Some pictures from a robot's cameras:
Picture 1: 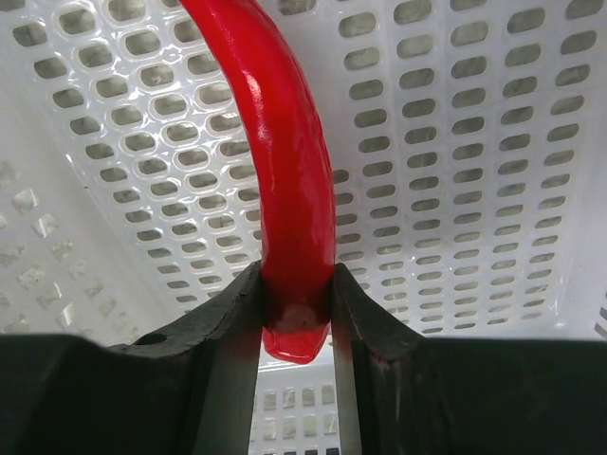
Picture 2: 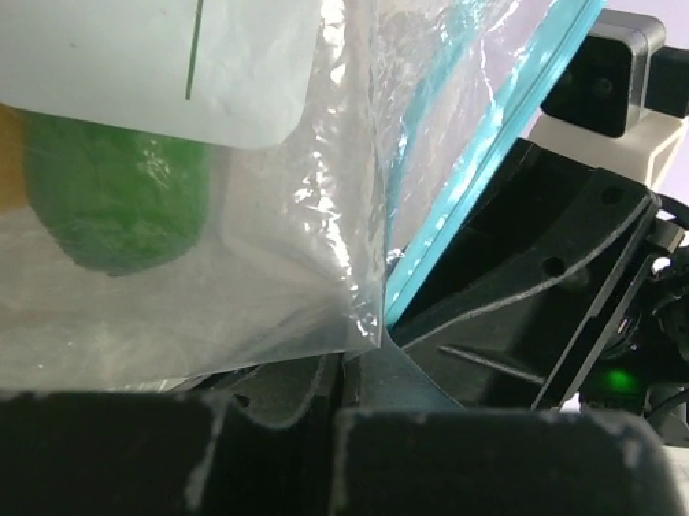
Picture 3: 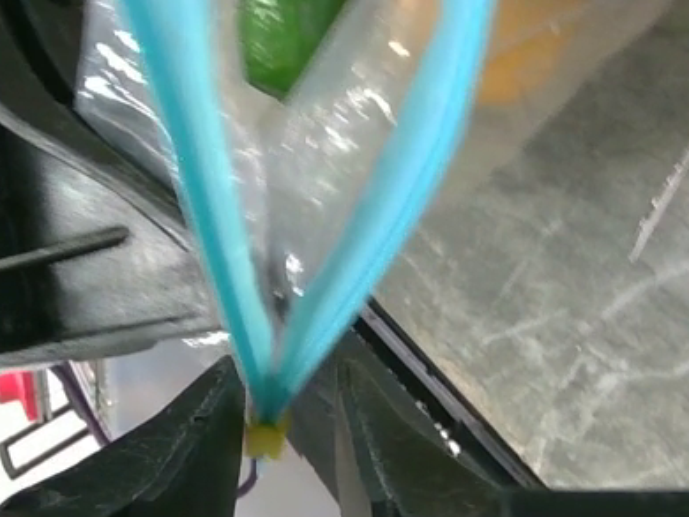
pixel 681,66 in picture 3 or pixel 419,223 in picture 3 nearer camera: pixel 681,66 in picture 3
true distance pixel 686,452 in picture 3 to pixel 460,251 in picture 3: 0.12 m
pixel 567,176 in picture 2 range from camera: 0.20 m
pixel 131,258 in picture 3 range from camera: 0.14 m
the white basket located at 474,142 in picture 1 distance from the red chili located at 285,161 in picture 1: 0.07 m
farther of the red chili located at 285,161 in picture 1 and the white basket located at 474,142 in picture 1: the white basket
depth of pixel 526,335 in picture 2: 0.19 m
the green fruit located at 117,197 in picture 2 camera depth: 0.11 m
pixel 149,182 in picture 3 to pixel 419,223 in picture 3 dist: 0.20 m
